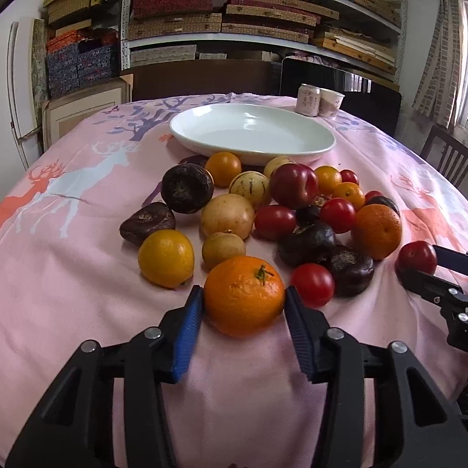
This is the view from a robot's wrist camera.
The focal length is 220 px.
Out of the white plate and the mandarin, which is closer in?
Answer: the mandarin
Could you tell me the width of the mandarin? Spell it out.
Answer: four centimetres
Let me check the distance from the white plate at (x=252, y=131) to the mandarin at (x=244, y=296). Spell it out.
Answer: thirty-three centimetres
